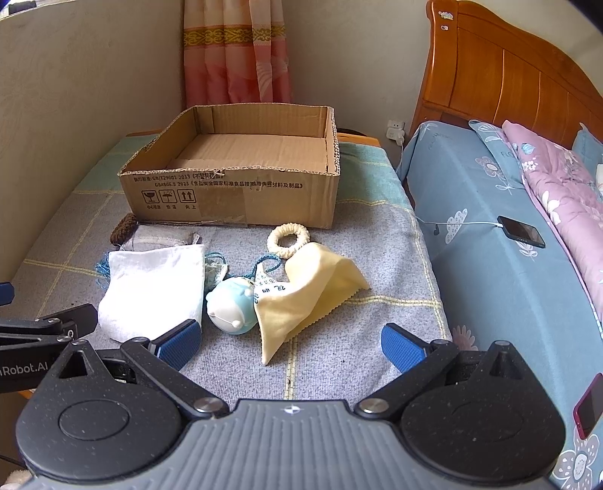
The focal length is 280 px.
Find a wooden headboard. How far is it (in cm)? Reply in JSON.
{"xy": [488, 70], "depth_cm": 78.1}
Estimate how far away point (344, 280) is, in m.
0.255
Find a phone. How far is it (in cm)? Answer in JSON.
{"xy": [516, 230], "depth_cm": 54.0}
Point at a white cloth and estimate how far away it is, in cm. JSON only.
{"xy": [155, 288], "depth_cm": 23.5}
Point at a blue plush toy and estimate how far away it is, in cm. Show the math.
Pixel: (231, 310)
Opposite edges: (228, 279), (234, 334)
Span in pixels = √((234 − 228)² + (334 − 279)²) = 55 px
True span ≈ 4.6 cm
Depth = focal length × true span ÷ span in pixels = 280 × 4.6 ÷ 55 = 23.4 cm
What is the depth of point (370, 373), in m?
0.217
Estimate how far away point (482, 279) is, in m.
0.580
